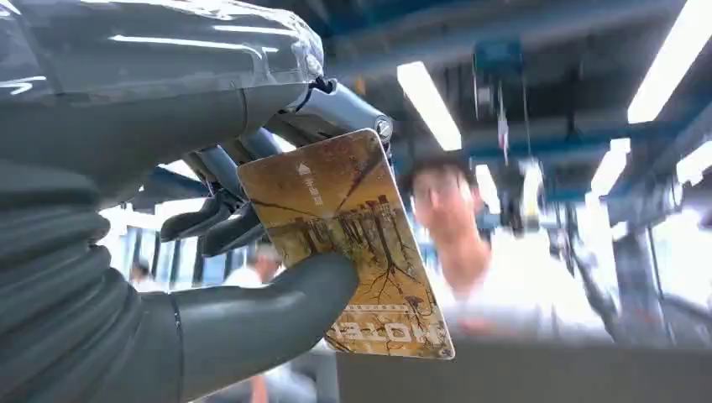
The camera is separated from the surface at (353, 19) by 2.34 metres.
